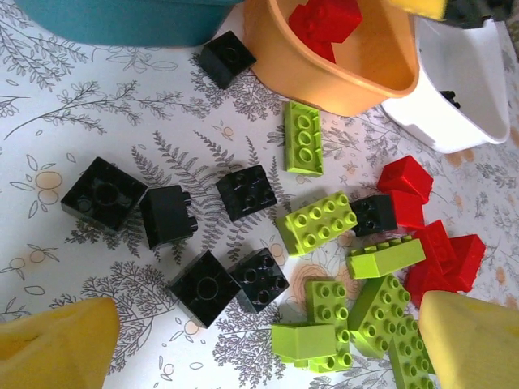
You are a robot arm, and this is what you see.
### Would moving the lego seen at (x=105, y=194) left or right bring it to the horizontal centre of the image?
right

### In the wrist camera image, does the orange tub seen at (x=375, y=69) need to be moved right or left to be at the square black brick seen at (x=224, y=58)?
left

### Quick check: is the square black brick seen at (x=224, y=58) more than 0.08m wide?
nope

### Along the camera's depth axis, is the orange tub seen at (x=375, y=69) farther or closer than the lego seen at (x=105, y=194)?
farther

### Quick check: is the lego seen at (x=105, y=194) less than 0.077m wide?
yep

